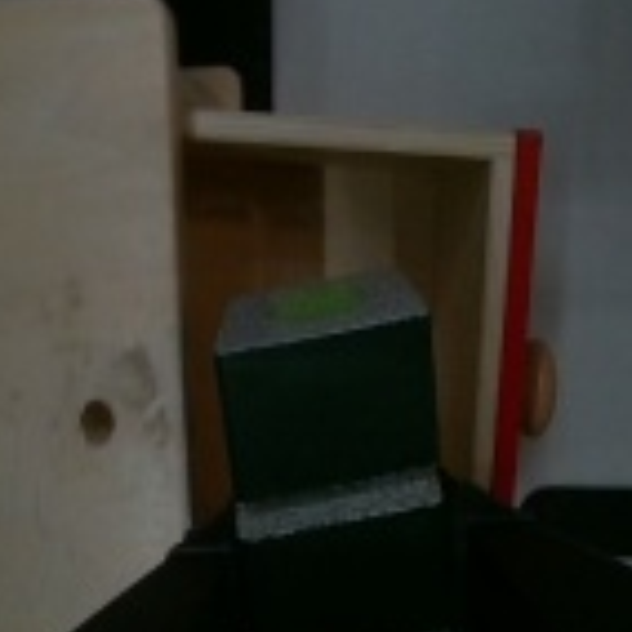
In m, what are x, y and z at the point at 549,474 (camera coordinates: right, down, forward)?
(0.093, 0.047, 0.273)

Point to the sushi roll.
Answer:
[331,402]

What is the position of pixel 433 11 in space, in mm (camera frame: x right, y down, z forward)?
(42, -82, 258)

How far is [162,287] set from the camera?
0.157 m

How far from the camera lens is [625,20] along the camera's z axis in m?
0.254

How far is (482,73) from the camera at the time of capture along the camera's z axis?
25.9 cm

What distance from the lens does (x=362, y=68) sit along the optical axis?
0.262 m

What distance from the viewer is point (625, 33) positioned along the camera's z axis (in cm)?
25.4

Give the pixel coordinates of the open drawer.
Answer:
[358,215]

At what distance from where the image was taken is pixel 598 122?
25.8cm

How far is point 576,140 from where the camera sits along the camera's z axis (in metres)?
0.259

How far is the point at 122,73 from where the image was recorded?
15.4cm
